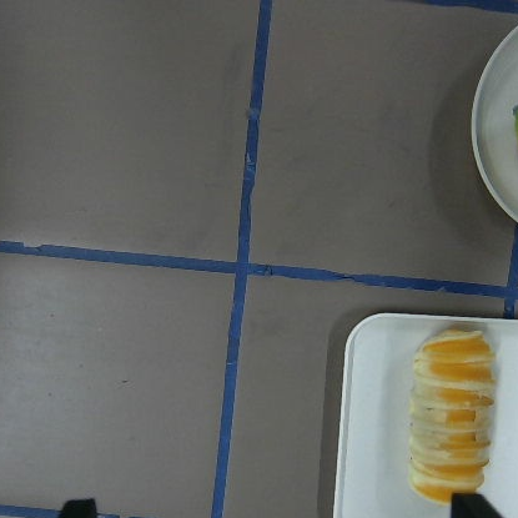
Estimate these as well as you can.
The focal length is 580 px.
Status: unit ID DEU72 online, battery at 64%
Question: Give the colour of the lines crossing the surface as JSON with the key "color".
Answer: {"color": "blue"}

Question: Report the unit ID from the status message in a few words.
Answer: DEU72

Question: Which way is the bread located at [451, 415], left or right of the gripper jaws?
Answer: right

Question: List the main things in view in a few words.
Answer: white tray, bread-like food, white round dish, tape, gripper tips

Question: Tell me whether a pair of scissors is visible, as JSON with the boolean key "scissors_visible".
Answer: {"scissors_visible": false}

